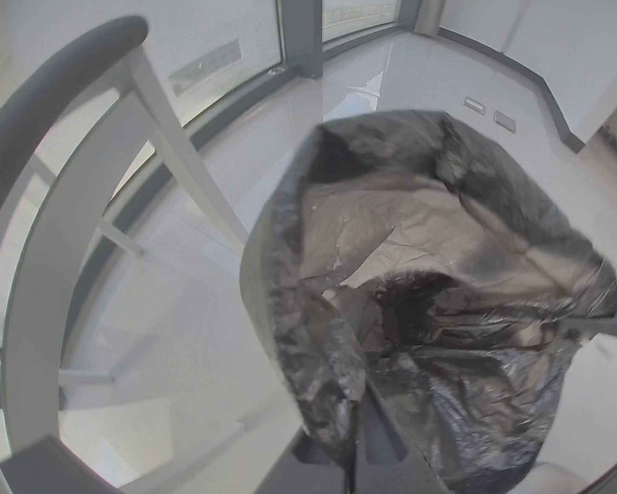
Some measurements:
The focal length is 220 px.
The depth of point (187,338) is 42.1 cm.
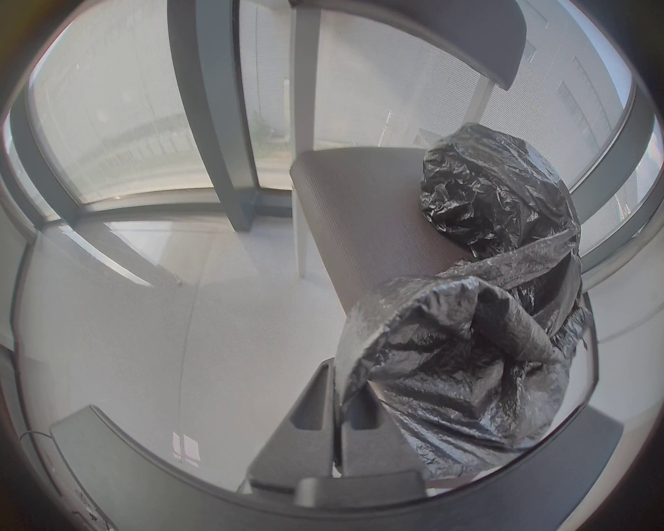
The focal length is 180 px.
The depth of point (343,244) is 14.6 cm.
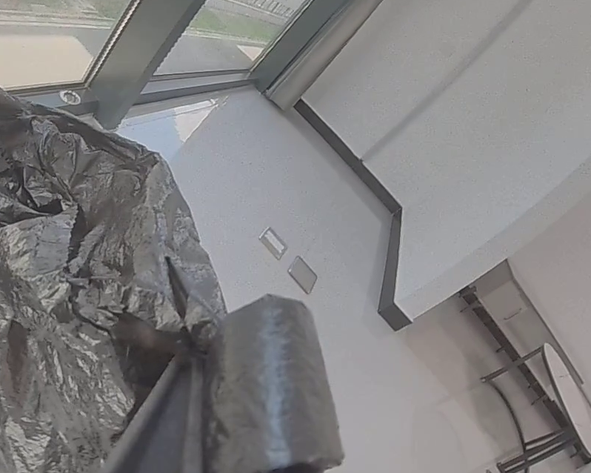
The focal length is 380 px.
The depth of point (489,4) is 209.5 cm.
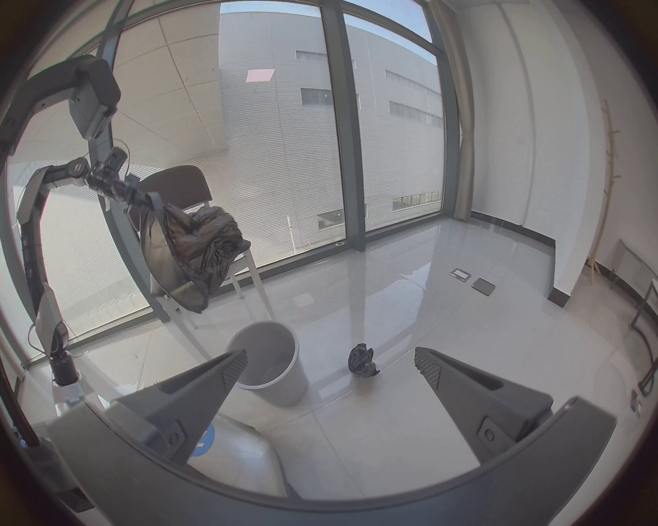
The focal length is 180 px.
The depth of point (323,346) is 70.2 cm.
